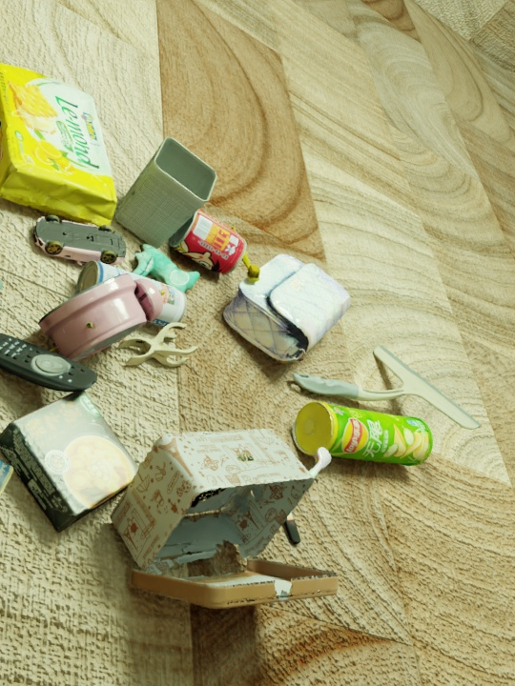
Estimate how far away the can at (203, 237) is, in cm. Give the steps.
Edge pixels: (183, 225), (240, 261)
Actual size across the view ≈ 9.6 cm
Size in pixels = √((240 − 183)² + (261 − 225)²) = 67 px
Focal length ≈ 880 px
Distance from the camera = focal length × actual size / size in pixels = 880 × 9.6 / 67 = 126.1 cm
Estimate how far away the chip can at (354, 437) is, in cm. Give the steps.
Edge pixels: (292, 426), (433, 441)
Actual size across the view ≈ 19.4 cm
Size in pixels = √((433 − 292)² + (441 − 426)²) = 142 px
Distance from the camera = focal length × actual size / size in pixels = 880 × 19.4 / 142 = 120.2 cm
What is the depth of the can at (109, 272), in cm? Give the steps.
Edge pixels: (80, 271), (183, 314)
Actual size across the view ≈ 13.9 cm
Size in pixels = √((183 − 80)² + (314 − 271)²) = 112 px
Distance from the camera = focal length × actual size / size in pixels = 880 × 13.9 / 112 = 109.2 cm
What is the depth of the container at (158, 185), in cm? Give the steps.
Edge pixels: (196, 155), (134, 235)
Actual size across the view ≈ 13.9 cm
Size in pixels = √((196 − 134)² + (235 − 155)²) = 101 px
Distance from the camera = focal length × actual size / size in pixels = 880 × 13.9 / 101 = 121.1 cm
